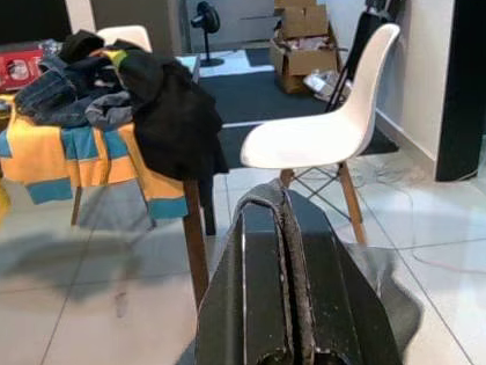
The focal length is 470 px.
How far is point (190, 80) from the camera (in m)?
1.048
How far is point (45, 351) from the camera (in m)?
1.274
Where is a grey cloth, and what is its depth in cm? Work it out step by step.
Location: (110, 111)
Opposite edges: (85, 117), (130, 107)
Size in the image = √((130 − 85)² + (117 − 107)²) = 46 px
Physical size ≈ 9.2 cm
Distance from the camera = focal length × physical size ÷ size in the image = 470 × 9.2 ÷ 46 = 94.0 cm
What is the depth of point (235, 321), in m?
0.071
